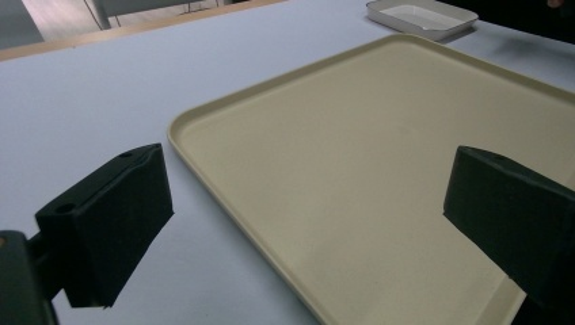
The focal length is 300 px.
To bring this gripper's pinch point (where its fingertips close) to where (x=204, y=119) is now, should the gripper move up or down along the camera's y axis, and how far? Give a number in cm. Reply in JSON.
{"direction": "up", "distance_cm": 4.3}

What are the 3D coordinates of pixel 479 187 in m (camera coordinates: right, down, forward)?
(0.054, 0.007, 0.083)

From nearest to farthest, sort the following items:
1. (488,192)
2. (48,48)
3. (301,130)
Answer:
(488,192)
(301,130)
(48,48)

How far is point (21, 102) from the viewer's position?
290mm

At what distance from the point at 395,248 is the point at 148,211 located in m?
0.161

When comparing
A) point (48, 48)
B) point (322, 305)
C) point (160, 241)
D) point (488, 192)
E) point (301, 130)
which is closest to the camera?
point (488, 192)

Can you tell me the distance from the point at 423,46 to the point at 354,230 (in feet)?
1.112

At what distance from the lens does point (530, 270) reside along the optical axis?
0.228 feet

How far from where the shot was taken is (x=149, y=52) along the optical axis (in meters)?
0.385

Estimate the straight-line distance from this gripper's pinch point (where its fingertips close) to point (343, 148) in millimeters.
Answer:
155

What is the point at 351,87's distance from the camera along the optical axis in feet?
1.095

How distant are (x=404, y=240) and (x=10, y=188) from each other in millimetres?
283

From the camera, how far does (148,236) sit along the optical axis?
8.0 cm

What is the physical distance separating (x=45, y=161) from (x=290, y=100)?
220 millimetres

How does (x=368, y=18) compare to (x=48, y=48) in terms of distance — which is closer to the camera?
(x=368, y=18)

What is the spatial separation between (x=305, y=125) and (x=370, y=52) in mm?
189

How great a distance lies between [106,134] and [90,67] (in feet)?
0.473

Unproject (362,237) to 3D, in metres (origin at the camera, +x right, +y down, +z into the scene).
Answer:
(0.050, 0.050, 0.196)

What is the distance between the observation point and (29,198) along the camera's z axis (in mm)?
208

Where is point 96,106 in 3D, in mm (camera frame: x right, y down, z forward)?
(-191, -57, 292)

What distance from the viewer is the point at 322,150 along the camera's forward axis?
0.256 meters

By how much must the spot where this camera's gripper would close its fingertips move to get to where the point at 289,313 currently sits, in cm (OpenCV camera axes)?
(-0.9, 8.1, 5.0)

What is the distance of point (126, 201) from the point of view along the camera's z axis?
0.072 metres

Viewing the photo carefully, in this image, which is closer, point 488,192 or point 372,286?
point 488,192

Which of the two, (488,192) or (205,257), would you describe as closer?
(488,192)

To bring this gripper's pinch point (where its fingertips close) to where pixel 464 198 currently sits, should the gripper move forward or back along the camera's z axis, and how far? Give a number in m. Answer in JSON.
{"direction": "back", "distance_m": 0.023}

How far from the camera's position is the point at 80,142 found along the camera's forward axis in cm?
25.2
